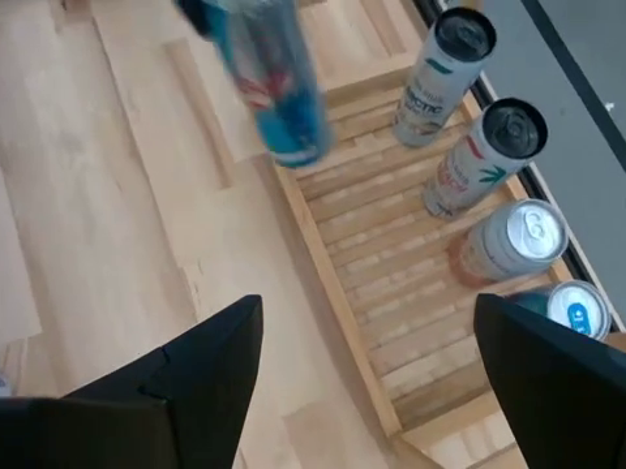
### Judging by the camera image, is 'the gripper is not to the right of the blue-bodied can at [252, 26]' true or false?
false

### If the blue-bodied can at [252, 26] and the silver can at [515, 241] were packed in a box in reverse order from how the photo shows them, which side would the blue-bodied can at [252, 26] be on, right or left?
right

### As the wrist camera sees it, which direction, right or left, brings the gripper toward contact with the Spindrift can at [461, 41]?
right

